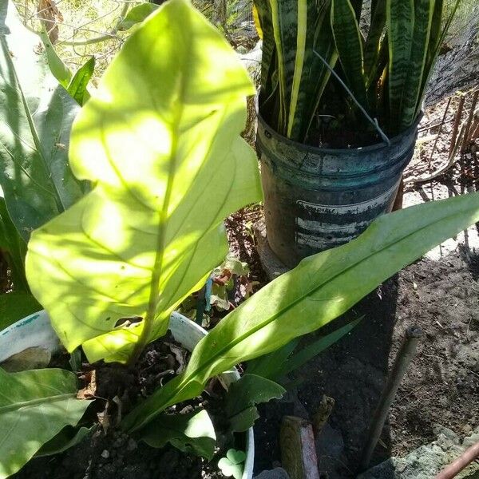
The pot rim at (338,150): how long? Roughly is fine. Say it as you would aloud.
Twenty-seven centimetres
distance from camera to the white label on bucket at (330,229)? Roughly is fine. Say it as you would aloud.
One hundred sixty-nine centimetres
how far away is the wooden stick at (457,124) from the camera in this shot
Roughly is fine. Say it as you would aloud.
One hundred ninety-four centimetres
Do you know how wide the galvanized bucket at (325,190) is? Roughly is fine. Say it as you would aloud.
Thirty centimetres
